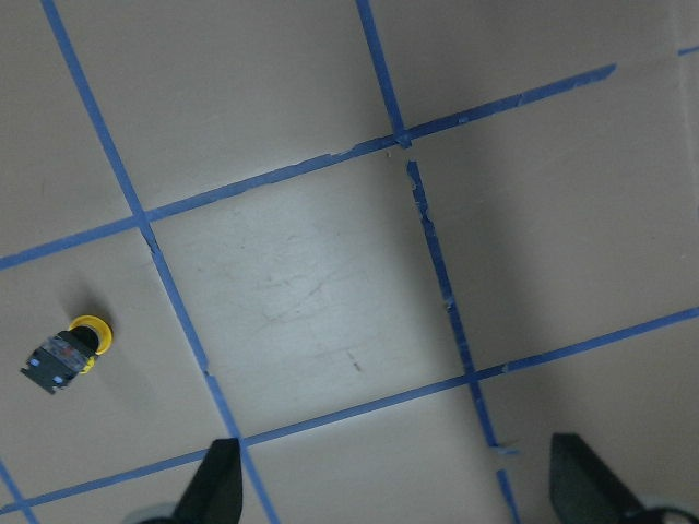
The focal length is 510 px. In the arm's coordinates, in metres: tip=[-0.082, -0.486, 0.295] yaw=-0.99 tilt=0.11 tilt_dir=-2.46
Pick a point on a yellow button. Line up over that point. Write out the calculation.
Yellow button: at (68, 350)
Where the gripper would land: (364, 251)
Error right in the image ~ -0.247 m
Error up in the image ~ -0.064 m
Image right, in the arm's axes = (cos(yaw), sin(yaw)) = (cos(-0.99), sin(-0.99)) = (0.549, -0.836)
Image up, in the arm's axes = (-sin(yaw), cos(yaw)) = (0.836, 0.549)
Move = error right * image right + error up * image up = -0.247 * (0.549, -0.836) + (-0.064) * (0.836, 0.549) = (-0.189, 0.171) m
New position = tip + move = (-0.082, -0.486) + (-0.189, 0.171) = (-0.271, -0.315) m
Length of the move = sqrt((-0.189)**2 + 0.171**2) = 0.255 m
Lined up already (within 0.02 m)? 0.255 >= 0.02, so no
